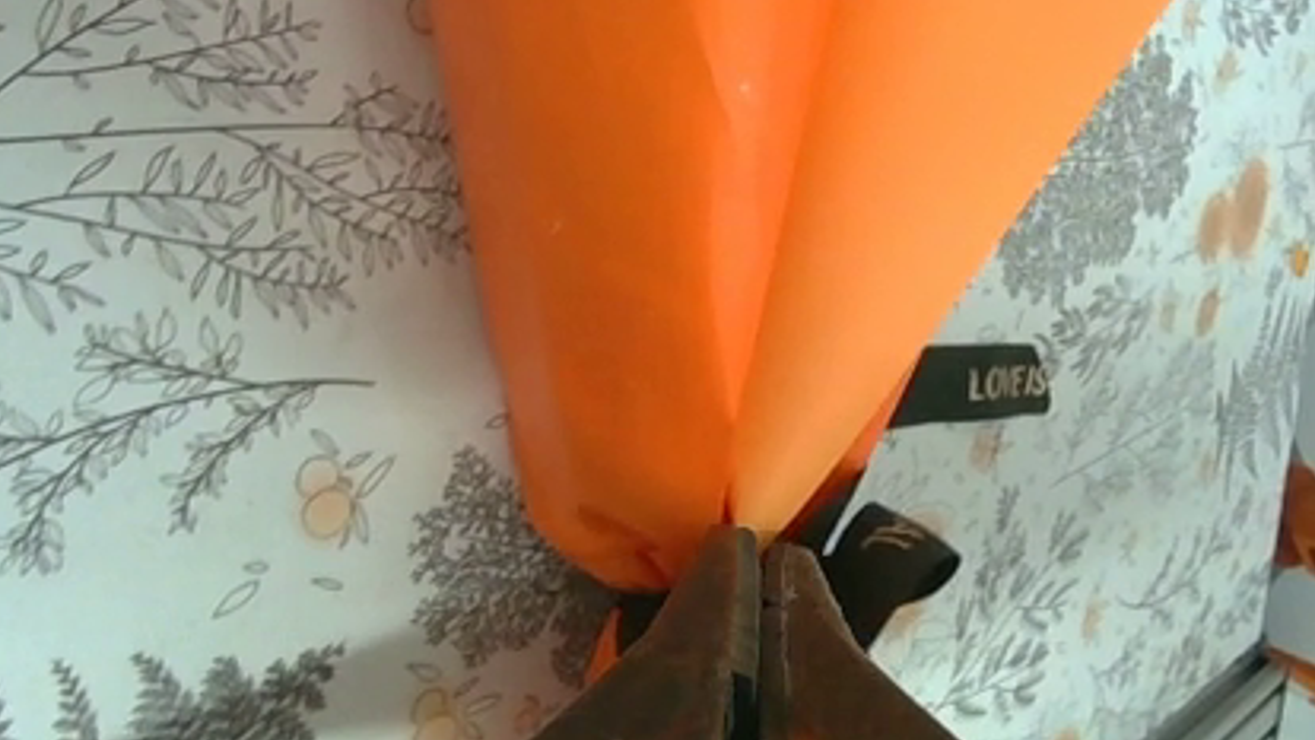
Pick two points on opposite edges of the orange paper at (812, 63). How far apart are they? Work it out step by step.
Actual span ≈ 12.1 cm
Opposite edges: (454, 125), (1165, 3)
Apparent span = √((1165 - 454)² + (125 - 3)²) = 721 px
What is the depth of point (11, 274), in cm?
18.3
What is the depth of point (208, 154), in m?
0.202
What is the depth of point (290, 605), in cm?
23.0
